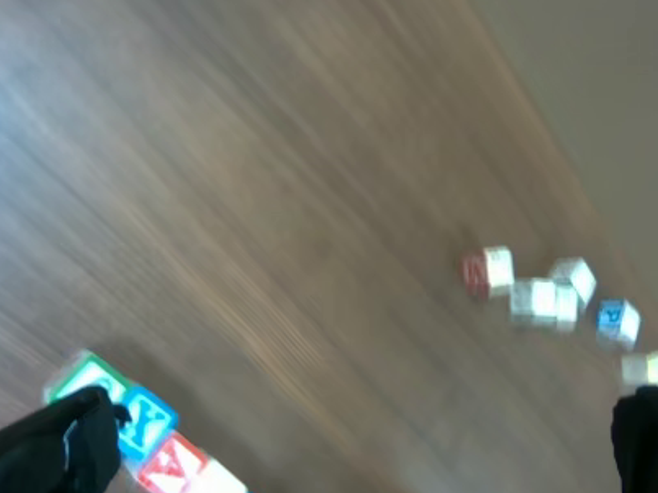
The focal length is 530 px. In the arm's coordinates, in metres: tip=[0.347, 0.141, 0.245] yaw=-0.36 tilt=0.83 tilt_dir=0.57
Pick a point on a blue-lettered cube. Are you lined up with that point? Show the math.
Blue-lettered cube: pixel (147, 430)
Spot straight below the gripper: (129, 344)
Offset right in the picture ≈ 0.008 m
Offset up in the picture ≈ -0.044 m
Picture right, in the arm's axes = (cos(yaw), sin(yaw)) = (cos(-0.36), sin(-0.36)) = (0.936, -0.352)
Picture up, in the arm's axes = (-sin(yaw), cos(yaw)) = (0.352, 0.936)
Move = offset right × picture right + offset up × picture up = 0.008 × (0.936, -0.352) + (-0.044) × (0.352, 0.936) = (-0.008, -0.044) m
Goal = tip + move = (0.347, 0.141) + (-0.008, -0.044) = (0.339, 0.097) m
Distance to move = √((-0.008)² + (-0.044)²) = 0.045 m
Lined up (within 0.02 m)? 0.045 ≥ 0.02, so no
